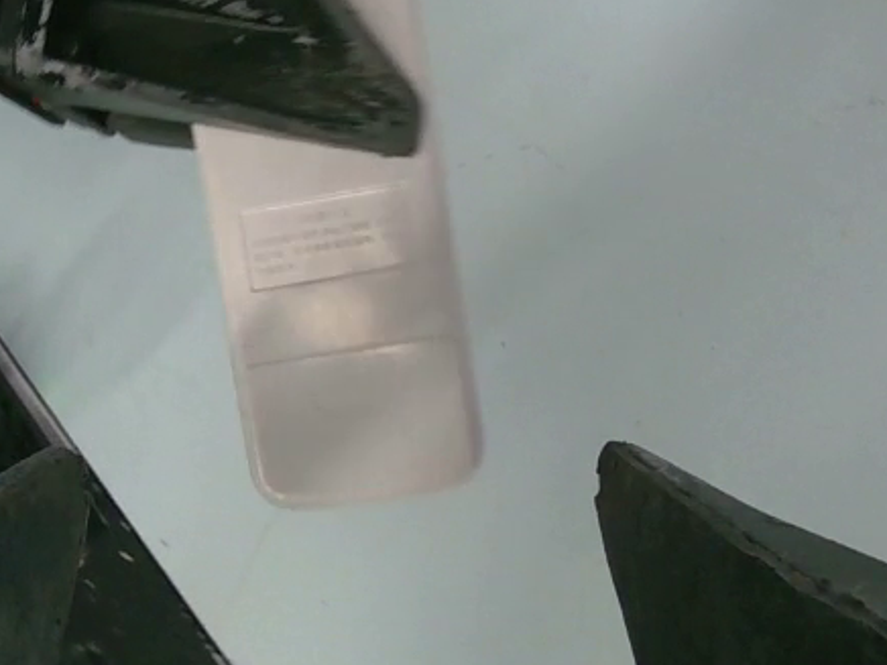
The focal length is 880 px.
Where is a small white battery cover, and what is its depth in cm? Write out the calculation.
Position in the image: (326, 214)
Edges: (211, 223), (443, 188)
Apparent size = √((443 - 211)² + (223 - 188)²) = 235 px
Real size ≈ 5.2 cm
Depth = focal length · real size / apparent size = 880 · 5.2 / 235 = 19.5 cm
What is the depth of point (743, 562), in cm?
9.5
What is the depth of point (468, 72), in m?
0.501
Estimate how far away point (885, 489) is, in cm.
37.6
